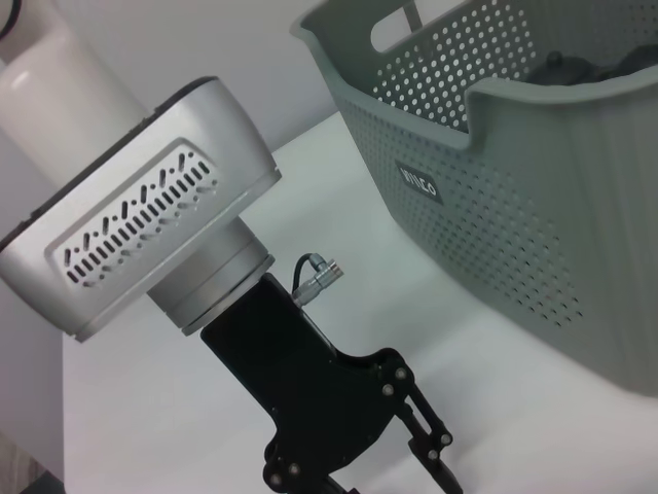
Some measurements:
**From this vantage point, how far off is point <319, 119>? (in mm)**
It's roughly 872 mm from the lens.

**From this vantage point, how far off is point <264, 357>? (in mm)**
It's roughly 279 mm from the lens.

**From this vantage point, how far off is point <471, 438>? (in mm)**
It's roughly 363 mm from the lens.

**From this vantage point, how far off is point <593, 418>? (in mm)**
It's roughly 340 mm from the lens.

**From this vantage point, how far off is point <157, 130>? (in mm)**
It's roughly 232 mm from the lens.

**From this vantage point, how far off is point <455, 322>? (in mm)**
It's roughly 440 mm from the lens.

